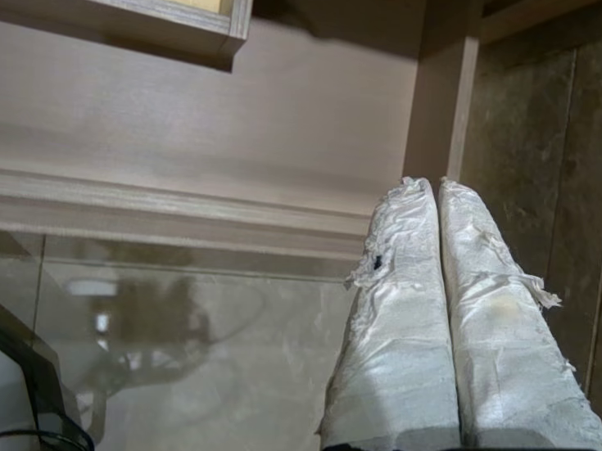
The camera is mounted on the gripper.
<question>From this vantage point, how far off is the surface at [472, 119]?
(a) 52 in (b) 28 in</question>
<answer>(b) 28 in</answer>
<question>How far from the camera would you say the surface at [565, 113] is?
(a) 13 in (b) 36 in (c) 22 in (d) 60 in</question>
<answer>(c) 22 in</answer>
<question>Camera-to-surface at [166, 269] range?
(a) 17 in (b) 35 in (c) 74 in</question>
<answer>(b) 35 in</answer>
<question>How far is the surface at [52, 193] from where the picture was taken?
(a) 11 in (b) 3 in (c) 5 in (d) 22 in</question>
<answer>(d) 22 in</answer>
